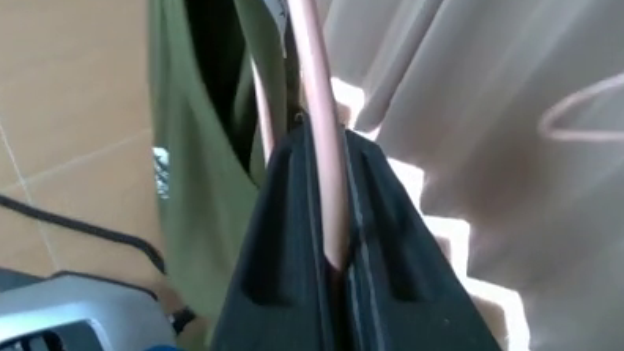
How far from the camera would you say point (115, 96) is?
123.3cm

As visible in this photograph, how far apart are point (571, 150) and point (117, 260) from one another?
2.876 ft

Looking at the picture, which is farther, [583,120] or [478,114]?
[478,114]

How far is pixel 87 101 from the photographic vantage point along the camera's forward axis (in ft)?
4.00

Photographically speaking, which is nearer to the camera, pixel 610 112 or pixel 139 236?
pixel 610 112

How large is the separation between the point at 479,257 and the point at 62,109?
102.7 cm

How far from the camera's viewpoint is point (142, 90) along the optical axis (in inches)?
49.27

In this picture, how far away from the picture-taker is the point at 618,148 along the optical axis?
746mm

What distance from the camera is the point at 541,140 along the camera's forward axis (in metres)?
0.84

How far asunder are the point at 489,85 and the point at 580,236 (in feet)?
0.98

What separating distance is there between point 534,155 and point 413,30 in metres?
0.31

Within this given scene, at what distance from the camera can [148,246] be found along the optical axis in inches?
42.99

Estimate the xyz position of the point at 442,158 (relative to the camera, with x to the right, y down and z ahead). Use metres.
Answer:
(0.273, -0.036, 1.096)

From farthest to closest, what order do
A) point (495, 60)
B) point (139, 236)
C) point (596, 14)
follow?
point (139, 236)
point (495, 60)
point (596, 14)

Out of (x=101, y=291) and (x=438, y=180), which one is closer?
(x=101, y=291)

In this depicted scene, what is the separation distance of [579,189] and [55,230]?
3.313 feet

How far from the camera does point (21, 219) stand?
1077 mm

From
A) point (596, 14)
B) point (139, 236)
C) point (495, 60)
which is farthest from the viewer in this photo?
point (139, 236)

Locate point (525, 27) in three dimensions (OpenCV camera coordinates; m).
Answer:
(0.314, -0.218, 0.765)

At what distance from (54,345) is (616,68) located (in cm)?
87.8

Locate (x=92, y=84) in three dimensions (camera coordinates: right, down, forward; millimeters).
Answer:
(-542, -225, 1240)

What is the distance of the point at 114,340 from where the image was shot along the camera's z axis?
0.76 metres

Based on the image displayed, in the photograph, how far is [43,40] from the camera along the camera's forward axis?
1272 mm
